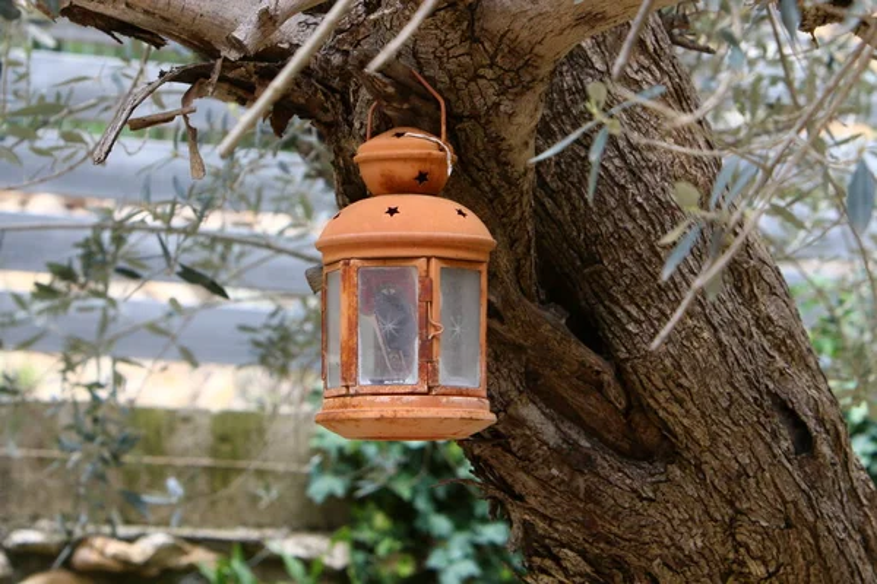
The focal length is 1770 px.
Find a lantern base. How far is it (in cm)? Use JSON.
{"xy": [405, 416], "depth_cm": 116.5}
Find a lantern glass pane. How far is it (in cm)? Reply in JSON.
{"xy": [461, 327], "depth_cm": 122.0}
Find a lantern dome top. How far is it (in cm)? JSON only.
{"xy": [405, 231], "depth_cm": 117.6}
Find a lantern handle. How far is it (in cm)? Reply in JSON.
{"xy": [431, 92], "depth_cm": 122.5}
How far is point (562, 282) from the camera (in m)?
1.423
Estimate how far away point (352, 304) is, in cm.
119.3
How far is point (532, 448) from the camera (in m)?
1.397
